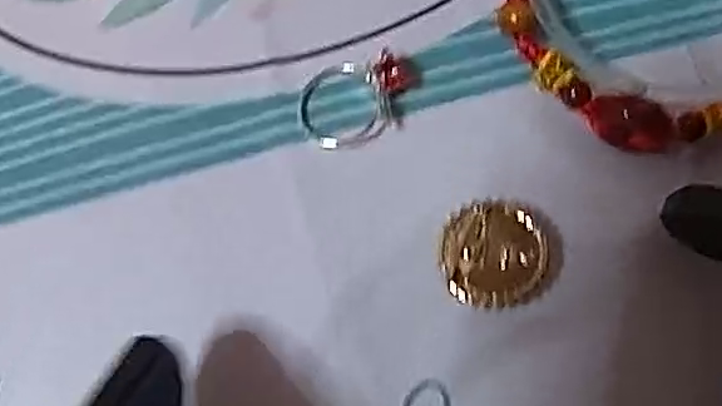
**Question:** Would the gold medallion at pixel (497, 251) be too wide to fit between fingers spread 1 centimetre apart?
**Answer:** Yep

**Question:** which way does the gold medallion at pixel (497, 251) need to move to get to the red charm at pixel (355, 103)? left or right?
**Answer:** Left

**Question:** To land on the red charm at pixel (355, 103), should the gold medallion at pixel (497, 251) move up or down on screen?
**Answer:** Up

